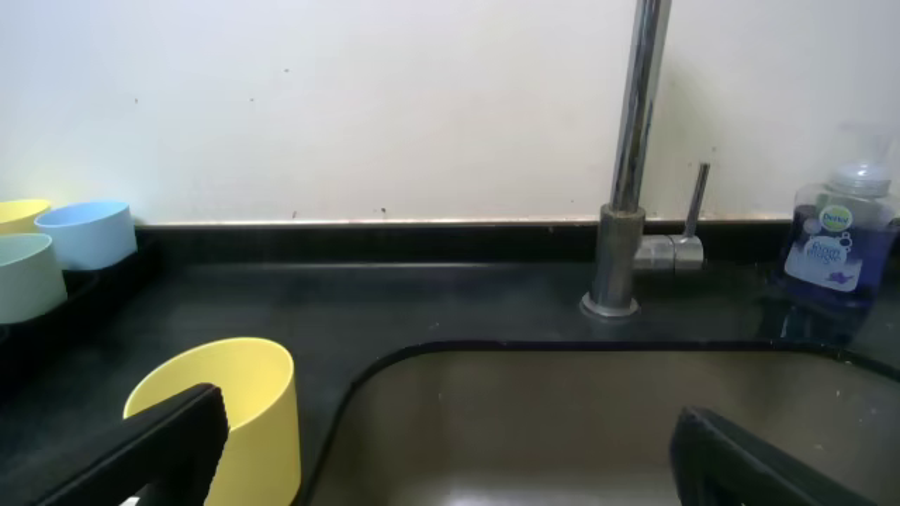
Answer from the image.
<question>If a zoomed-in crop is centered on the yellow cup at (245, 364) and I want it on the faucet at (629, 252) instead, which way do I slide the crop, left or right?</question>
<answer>right</answer>
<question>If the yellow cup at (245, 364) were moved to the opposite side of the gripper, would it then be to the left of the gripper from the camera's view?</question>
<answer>no</answer>
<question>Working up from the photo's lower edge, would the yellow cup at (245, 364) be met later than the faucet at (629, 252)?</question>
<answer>no</answer>
